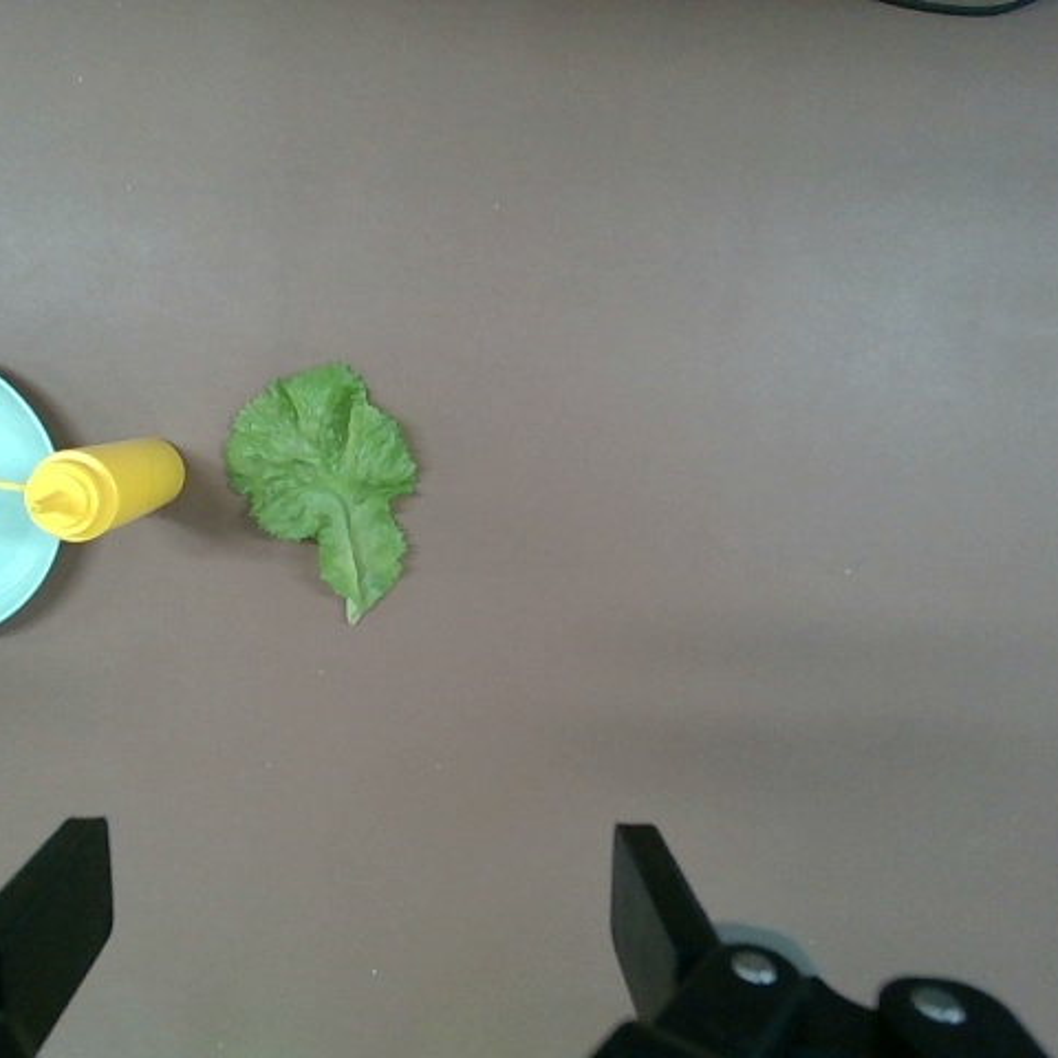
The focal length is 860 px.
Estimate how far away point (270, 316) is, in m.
0.559
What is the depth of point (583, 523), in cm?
57.8
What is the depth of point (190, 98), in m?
0.538
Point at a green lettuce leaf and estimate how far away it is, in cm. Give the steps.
Position in the image: (325, 468)
Edges: (258, 394), (404, 556)
Size in the image = √((404 − 258)² + (556 − 394)²) = 218 px
Actual size ≈ 14.4 cm
Depth = focal length × actual size / size in the image = 860 × 14.4 / 218 = 56.8 cm
